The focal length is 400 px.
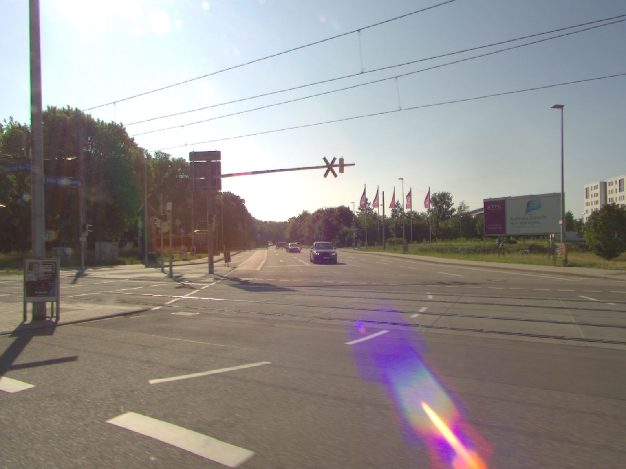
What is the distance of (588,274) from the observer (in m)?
18.0

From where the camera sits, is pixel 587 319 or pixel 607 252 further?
pixel 607 252

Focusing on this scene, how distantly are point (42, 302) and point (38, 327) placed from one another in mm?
1167

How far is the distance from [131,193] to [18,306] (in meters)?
45.9

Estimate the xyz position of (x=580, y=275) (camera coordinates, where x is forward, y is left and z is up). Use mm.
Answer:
(17965, -11997, -1763)

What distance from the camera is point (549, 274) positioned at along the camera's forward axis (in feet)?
65.0

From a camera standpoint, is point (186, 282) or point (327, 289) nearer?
point (327, 289)

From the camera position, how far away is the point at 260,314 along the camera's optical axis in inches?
368

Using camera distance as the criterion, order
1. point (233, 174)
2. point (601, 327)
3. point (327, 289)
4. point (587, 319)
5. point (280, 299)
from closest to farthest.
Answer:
1. point (601, 327)
2. point (587, 319)
3. point (280, 299)
4. point (327, 289)
5. point (233, 174)

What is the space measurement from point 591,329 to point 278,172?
1734cm

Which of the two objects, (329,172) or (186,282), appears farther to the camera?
(329,172)

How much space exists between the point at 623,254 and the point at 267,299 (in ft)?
268

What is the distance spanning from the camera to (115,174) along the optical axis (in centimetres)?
5055

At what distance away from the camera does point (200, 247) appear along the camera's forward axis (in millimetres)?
56357

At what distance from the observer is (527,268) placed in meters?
22.8

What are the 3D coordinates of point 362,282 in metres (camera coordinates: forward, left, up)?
(16.19, -1.99, -1.88)

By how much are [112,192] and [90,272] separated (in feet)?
97.4

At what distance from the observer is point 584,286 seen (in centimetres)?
1413

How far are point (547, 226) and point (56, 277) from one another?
4437 centimetres

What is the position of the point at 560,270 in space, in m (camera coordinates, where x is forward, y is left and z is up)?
(20.37, -12.55, -1.79)

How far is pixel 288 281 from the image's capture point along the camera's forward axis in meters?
17.1

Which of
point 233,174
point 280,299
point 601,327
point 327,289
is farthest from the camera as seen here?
point 233,174

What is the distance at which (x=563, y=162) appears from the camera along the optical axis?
22.2 metres
